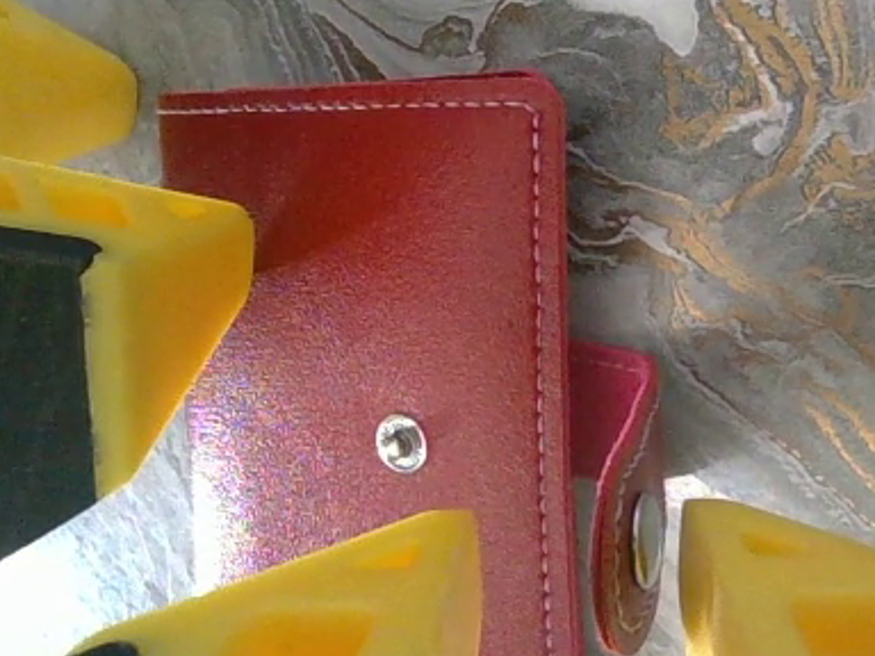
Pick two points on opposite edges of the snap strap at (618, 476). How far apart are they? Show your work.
Actual size ~ 4.3 cm
Endpoints: (612, 347), (627, 654)
Apparent size = sqrt((627 - 612)**2 + (654 - 347)**2) = 307 px
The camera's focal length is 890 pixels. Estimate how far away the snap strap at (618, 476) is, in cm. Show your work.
Distance = focal length * actual size / apparent size = 890 * 4.3 / 307 = 12.5 cm
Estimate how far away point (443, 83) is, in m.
0.121
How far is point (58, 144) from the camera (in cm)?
17.0
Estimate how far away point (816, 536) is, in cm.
8.0
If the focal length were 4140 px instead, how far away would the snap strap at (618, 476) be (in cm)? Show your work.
Distance = focal length * actual size / apparent size = 4140 * 4.3 / 307 = 58.0 cm
